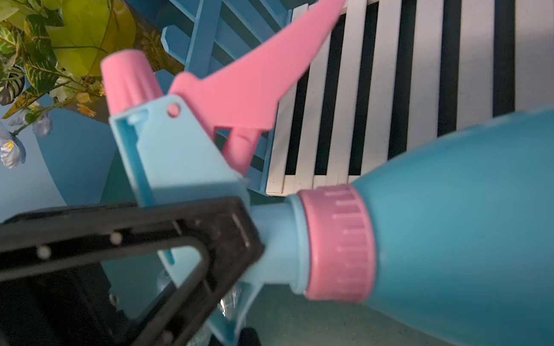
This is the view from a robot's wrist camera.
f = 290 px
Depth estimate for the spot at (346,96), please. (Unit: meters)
0.282
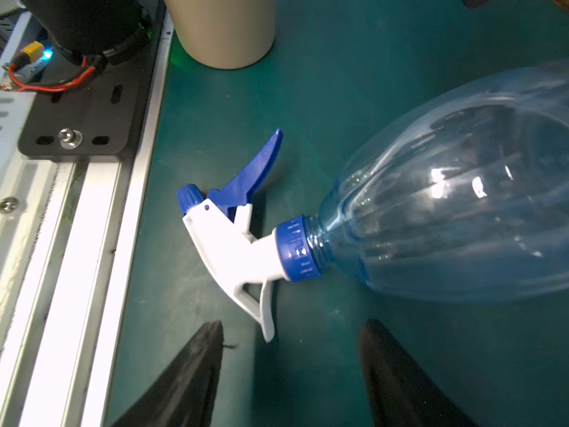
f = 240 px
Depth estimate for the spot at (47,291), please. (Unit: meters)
0.142
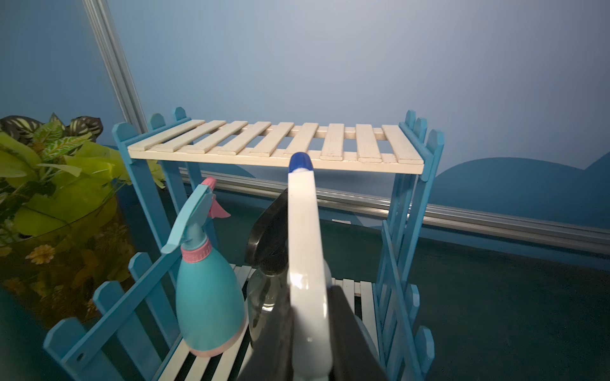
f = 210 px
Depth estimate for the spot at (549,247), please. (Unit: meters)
0.425
